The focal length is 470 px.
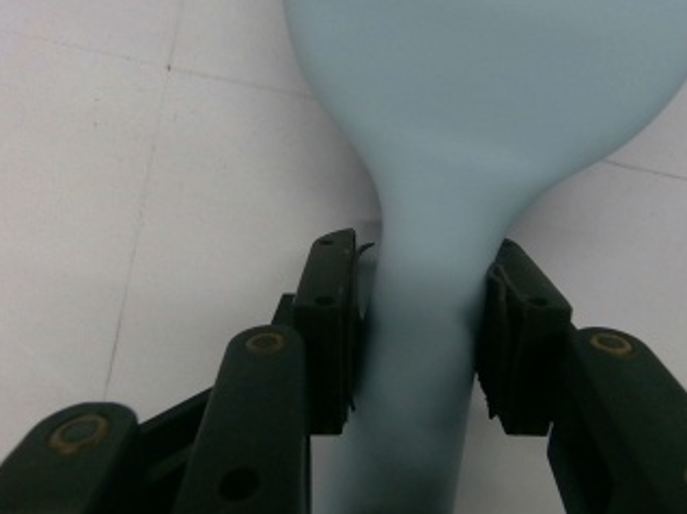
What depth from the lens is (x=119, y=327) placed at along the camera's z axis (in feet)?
0.366

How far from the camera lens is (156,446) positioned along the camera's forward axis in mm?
62

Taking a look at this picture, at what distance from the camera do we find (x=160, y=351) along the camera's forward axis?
4.38 inches

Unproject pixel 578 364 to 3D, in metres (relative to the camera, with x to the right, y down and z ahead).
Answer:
(0.032, 0.015, 0.062)

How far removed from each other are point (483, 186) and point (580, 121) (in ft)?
0.054

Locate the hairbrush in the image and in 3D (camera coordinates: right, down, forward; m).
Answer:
(436, 162), at (0.014, -0.015, 0.072)

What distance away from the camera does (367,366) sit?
8.2 cm

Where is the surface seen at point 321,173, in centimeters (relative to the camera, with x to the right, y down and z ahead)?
(-0.5, -1.9, 10.9)

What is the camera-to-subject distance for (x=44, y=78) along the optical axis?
0.363 ft

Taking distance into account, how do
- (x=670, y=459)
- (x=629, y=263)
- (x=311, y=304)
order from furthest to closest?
(x=629, y=263), (x=311, y=304), (x=670, y=459)

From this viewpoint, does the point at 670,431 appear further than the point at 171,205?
No

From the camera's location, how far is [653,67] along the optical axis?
6.2 cm

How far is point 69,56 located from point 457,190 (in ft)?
0.313

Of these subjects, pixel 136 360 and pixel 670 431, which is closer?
pixel 670 431

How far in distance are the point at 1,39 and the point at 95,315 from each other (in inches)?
2.60

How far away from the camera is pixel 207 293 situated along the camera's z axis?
11.0 centimetres

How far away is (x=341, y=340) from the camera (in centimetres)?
7.2
